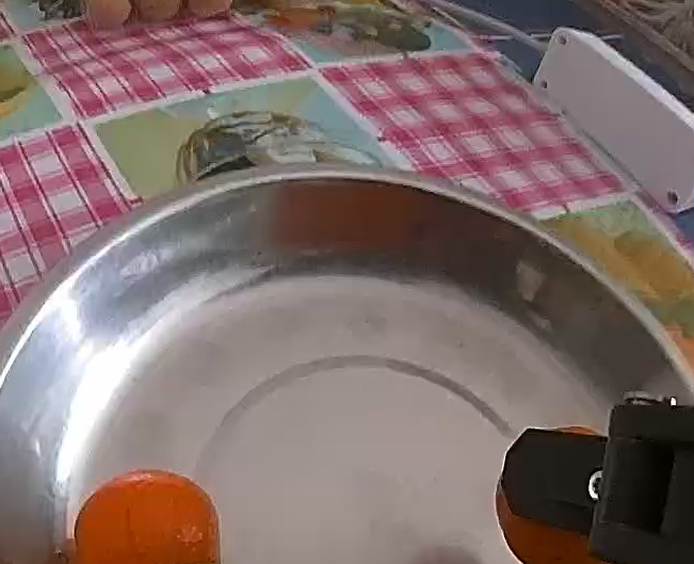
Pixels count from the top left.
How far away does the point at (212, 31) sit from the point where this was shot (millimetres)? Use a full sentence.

The z-distance from the camera to the point at (212, 31) is 350 mm.

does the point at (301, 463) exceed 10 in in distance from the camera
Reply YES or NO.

NO

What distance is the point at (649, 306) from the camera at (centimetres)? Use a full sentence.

The estimated depth of the point at (649, 306) from the camera is 27.1 cm.

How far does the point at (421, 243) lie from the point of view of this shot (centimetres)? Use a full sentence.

Along the camera's viewing axis, the point at (421, 243) is 23.5 cm out.

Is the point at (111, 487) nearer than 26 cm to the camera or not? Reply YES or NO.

YES

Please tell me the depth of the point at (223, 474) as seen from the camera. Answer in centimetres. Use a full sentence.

From where the picture was taken, the point at (223, 474) is about 17.7 cm away.

